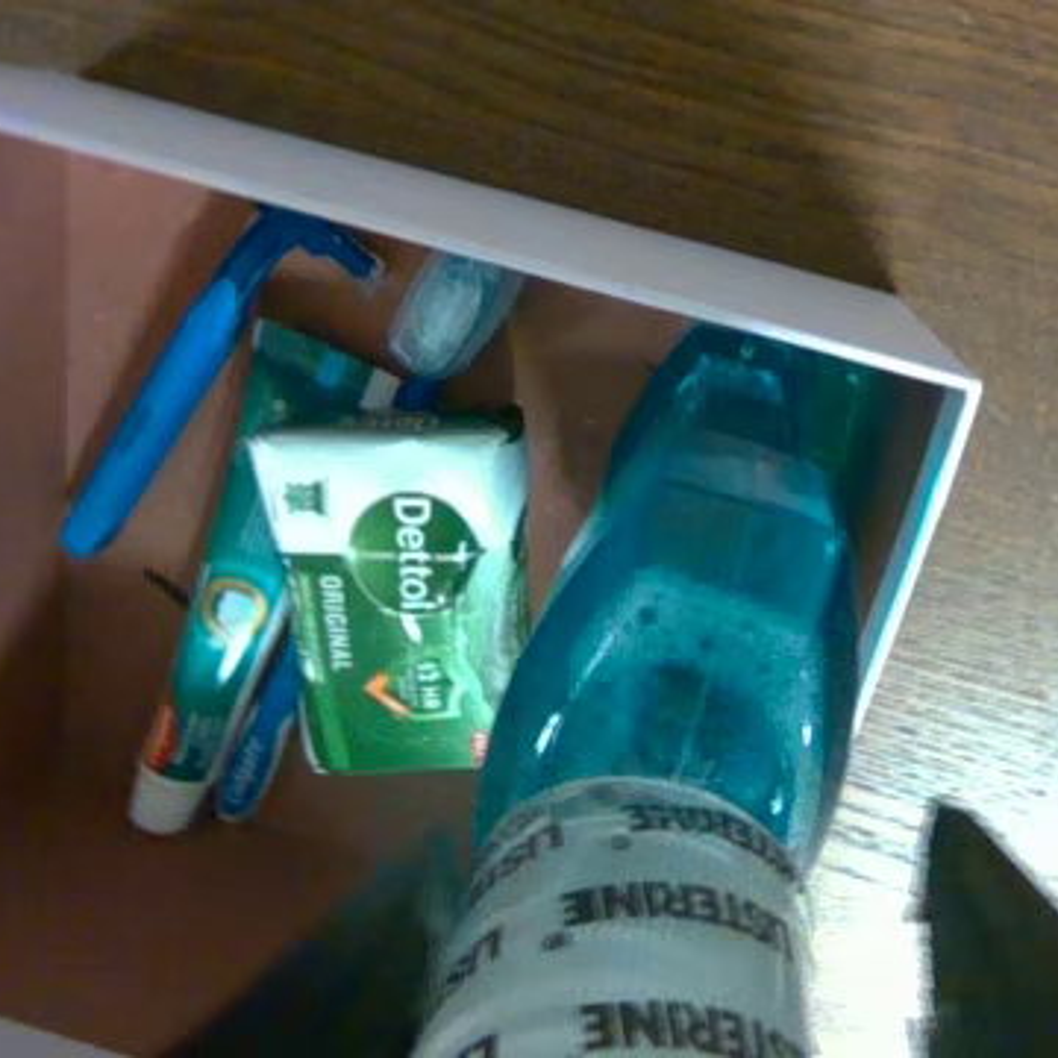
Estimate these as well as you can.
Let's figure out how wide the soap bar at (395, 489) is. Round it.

5 cm.

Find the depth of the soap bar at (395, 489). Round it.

20 cm.

